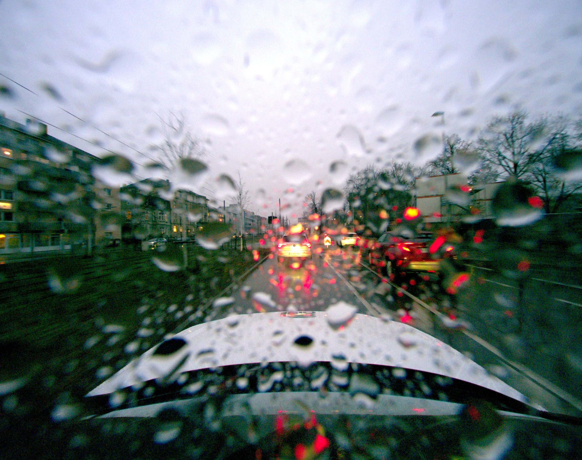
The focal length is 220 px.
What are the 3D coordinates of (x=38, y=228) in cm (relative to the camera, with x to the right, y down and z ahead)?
(-3542, -6, 3005)

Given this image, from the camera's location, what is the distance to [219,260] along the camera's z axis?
11.7 metres

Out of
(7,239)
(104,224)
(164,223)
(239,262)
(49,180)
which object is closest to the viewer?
(239,262)

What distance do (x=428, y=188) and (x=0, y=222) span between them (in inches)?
2228

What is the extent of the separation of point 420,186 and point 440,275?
30286mm

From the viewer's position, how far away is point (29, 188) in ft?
96.0

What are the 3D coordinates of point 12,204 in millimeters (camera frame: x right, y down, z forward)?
(-36919, -3079, 28399)

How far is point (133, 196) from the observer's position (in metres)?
46.2

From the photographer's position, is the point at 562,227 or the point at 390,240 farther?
the point at 562,227

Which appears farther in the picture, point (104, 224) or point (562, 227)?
point (104, 224)

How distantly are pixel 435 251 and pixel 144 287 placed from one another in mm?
8288

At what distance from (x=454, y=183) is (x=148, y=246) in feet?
128

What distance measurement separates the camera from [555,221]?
44.9ft

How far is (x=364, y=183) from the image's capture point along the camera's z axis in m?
49.3

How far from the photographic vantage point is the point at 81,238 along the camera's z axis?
30838mm

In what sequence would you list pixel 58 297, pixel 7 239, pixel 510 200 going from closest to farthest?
pixel 58 297 < pixel 7 239 < pixel 510 200

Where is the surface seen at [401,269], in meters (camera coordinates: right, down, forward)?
(2.98, 1.14, 6.11)

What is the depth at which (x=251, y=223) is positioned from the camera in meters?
31.6

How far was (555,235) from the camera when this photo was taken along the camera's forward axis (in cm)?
1379

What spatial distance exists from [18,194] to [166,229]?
33423 millimetres

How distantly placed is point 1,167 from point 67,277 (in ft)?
115

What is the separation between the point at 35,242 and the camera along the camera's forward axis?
3128 centimetres

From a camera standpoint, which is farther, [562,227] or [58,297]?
[562,227]
